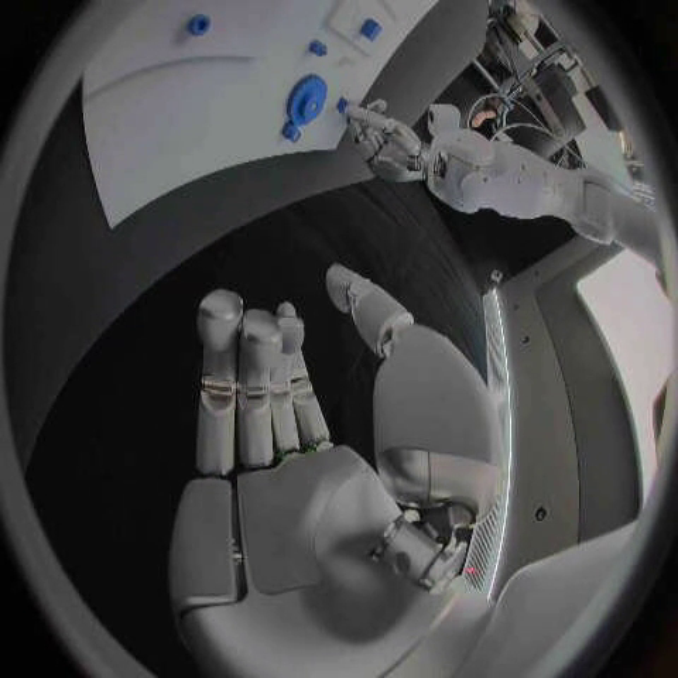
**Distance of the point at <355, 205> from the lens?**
About 106.1 centimetres.

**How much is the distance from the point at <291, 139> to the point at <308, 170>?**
About 14.5 centimetres.

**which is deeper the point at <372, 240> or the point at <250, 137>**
The point at <372, 240>.

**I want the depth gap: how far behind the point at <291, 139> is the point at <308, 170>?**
About 13.1 centimetres.

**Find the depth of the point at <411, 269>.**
About 123.0 centimetres.

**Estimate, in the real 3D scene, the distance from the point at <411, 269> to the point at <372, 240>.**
About 37.7 centimetres.

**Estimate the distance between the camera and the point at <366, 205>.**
About 114.4 centimetres.

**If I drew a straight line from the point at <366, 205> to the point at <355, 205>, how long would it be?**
About 13.3 centimetres.

